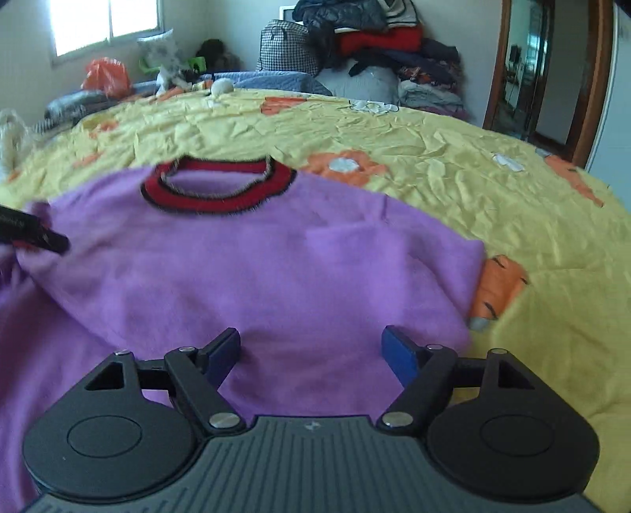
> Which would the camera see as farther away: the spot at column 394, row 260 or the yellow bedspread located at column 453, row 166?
The yellow bedspread located at column 453, row 166, it's more distant.
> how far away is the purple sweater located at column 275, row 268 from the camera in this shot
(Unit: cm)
It's 19.4 cm away.
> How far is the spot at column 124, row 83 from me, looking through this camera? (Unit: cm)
I'd estimate 107.7 cm.
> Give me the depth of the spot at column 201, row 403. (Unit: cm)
Depth: 6.2 cm.
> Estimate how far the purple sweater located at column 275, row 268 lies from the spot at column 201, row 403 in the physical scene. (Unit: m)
The distance is about 0.136 m.
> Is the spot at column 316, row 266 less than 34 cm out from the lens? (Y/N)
Y
